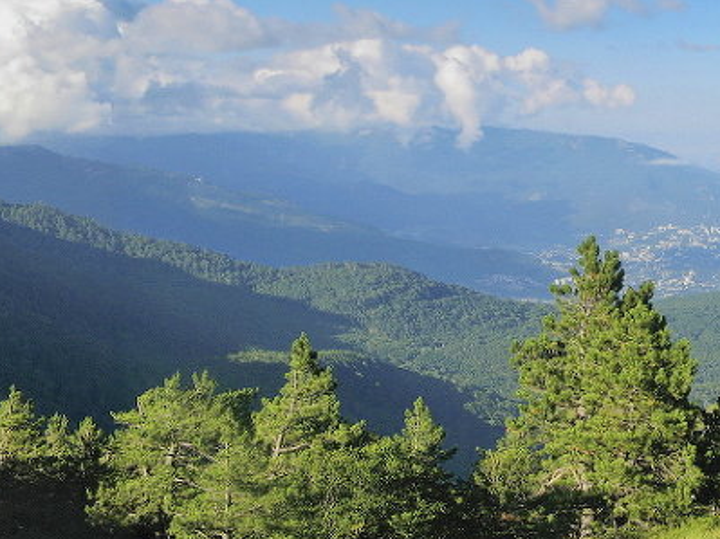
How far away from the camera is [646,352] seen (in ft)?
140

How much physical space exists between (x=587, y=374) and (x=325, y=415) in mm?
11830

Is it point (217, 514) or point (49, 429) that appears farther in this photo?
point (49, 429)

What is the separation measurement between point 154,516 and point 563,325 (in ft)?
78.1

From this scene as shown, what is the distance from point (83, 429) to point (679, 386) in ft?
124

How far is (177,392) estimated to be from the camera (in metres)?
51.7

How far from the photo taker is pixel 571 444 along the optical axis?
153 ft

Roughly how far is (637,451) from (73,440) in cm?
3550

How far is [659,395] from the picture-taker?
1702 inches

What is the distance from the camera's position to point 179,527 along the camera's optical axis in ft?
148

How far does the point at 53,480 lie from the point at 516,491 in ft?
82.3

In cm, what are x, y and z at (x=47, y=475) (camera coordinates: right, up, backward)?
(-1736, -1148, -5210)

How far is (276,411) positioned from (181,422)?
6094 millimetres

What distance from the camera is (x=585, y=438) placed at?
4507cm

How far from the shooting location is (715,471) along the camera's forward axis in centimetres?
4767

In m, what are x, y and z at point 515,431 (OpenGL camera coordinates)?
(7.60, -8.56, -55.30)

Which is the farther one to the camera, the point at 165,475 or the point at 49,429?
the point at 49,429

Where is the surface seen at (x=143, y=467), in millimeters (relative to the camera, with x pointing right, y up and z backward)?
(-12228, -11096, -53496)

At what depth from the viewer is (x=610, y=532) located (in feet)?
131

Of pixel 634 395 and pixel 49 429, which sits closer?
pixel 634 395

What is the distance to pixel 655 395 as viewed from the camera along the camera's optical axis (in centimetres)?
4306
